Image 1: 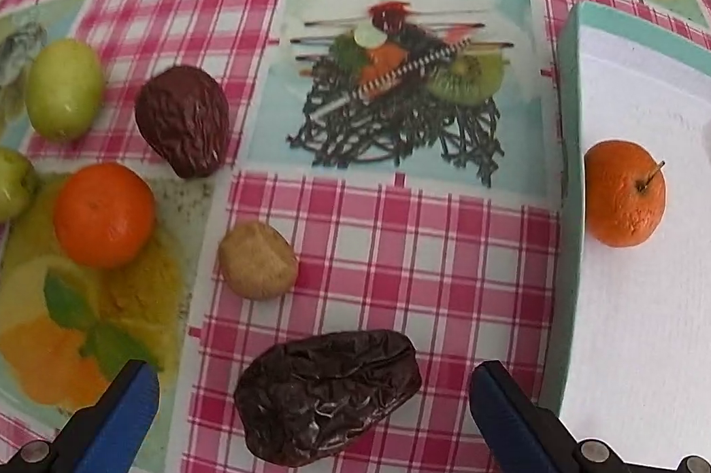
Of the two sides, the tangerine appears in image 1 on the left.
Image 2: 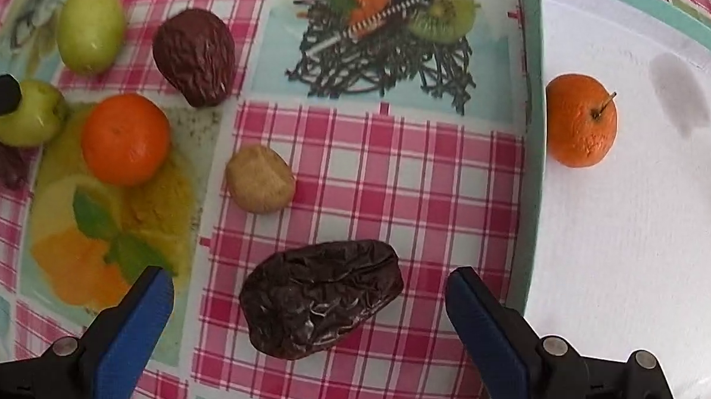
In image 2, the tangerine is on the left.
